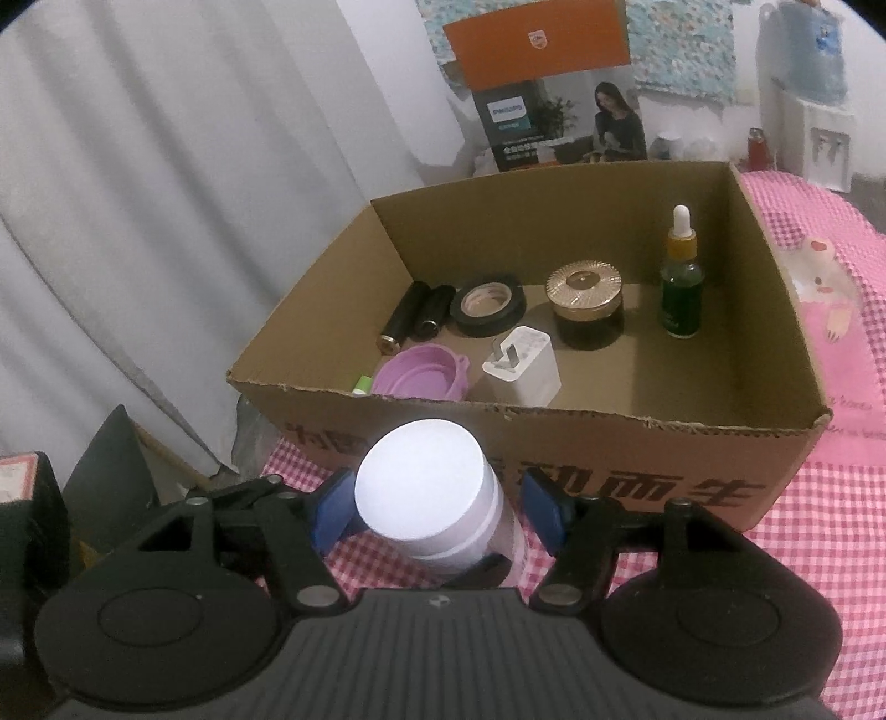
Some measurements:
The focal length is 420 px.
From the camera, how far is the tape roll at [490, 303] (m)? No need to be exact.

0.34 meters

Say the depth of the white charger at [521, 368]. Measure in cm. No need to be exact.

23 centimeters

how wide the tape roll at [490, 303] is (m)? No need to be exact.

0.06 meters

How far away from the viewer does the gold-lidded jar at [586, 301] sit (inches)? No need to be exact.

10 inches

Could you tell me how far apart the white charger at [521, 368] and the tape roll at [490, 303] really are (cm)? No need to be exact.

12 centimeters

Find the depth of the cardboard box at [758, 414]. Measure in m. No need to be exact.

0.16 meters

